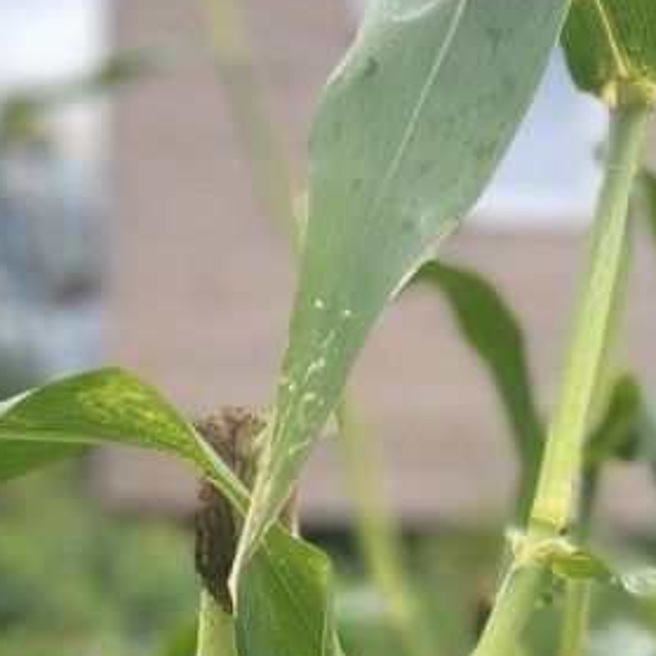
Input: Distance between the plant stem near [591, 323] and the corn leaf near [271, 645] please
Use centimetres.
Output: 15.5 cm.
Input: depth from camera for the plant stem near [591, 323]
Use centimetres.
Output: 76.6 cm.
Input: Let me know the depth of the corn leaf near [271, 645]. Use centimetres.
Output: 68.7 cm.
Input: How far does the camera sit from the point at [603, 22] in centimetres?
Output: 77.1 cm.
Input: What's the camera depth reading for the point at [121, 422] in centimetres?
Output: 69.5 cm.
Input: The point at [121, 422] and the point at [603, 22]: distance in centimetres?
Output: 20.2 cm.
